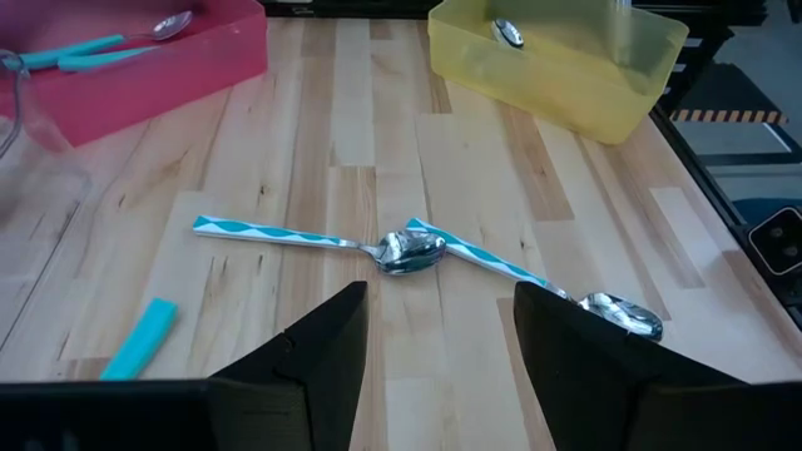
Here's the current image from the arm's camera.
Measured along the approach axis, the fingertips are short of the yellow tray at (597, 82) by 32 cm.
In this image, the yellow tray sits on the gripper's right.
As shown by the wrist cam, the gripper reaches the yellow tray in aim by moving up.
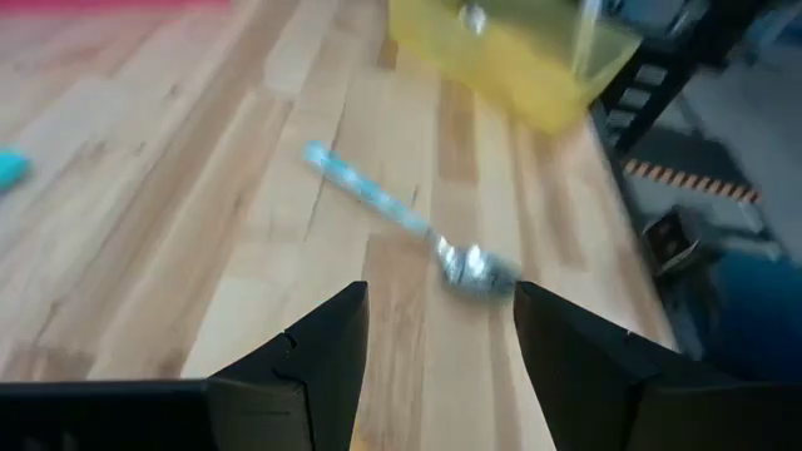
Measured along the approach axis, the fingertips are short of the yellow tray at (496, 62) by 35 cm.
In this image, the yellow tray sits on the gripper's right.
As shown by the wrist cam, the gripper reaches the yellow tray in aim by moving up.
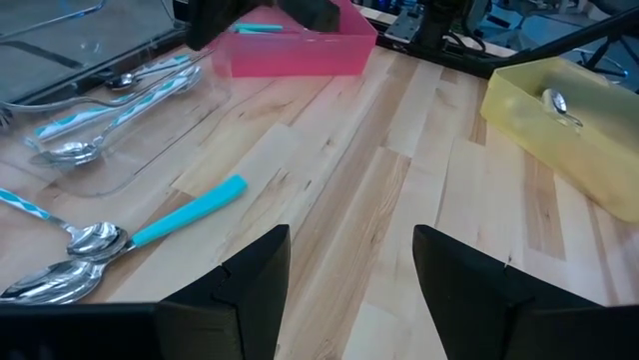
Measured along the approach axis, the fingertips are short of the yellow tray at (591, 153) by 27 cm.
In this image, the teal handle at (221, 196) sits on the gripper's left.
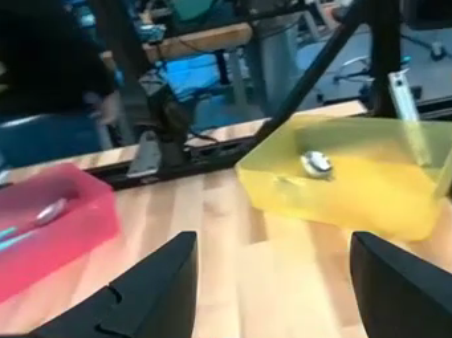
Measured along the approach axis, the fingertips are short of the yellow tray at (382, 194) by 34 cm.
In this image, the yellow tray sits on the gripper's right.
